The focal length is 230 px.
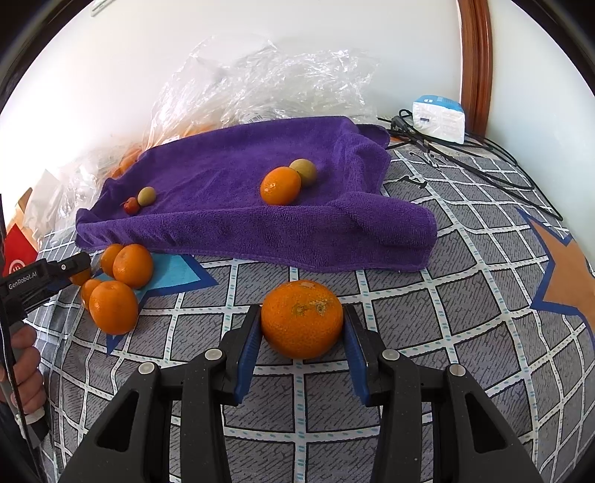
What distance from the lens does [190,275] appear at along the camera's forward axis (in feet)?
0.52

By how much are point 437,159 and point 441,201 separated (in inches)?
4.62

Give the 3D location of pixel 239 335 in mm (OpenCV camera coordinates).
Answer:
(-26, 34, 87)

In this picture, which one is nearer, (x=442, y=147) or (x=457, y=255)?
(x=457, y=255)

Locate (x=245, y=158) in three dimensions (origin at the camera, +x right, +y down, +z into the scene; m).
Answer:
(-0.072, -0.123, 0.272)

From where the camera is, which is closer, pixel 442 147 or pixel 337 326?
pixel 337 326

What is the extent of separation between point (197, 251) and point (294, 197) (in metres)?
0.09

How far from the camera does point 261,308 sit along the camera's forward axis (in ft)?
0.36

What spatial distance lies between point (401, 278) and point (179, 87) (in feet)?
1.52

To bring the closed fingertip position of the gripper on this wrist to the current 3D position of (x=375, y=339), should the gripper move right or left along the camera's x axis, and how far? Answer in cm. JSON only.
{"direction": "right", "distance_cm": 2.9}

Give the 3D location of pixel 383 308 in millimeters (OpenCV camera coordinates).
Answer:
(47, 32, 123)

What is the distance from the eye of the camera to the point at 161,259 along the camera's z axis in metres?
0.17

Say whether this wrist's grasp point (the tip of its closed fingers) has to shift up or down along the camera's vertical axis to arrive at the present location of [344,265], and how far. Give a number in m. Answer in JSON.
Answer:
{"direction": "up", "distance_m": 0.029}

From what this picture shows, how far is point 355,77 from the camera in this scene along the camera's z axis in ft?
0.94

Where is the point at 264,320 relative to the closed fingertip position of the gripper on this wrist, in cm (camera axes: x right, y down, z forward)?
(-1.8, -0.5, -2.7)

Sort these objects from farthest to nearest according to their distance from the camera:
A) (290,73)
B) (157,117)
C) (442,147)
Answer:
(157,117) > (290,73) > (442,147)

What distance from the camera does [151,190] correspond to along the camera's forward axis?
227 millimetres

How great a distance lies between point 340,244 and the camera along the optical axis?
5.37 inches

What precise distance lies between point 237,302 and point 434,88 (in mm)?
550

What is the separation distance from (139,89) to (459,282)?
2.057 feet

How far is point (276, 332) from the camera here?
0.10m

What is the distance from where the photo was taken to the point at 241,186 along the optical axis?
0.22m

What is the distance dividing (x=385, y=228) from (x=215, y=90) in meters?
0.41

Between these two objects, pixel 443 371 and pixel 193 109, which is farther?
pixel 193 109

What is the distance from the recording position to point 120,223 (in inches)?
6.47

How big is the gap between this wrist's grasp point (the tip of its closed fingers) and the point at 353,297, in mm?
31

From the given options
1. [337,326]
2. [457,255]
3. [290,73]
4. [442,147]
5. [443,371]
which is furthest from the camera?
[290,73]
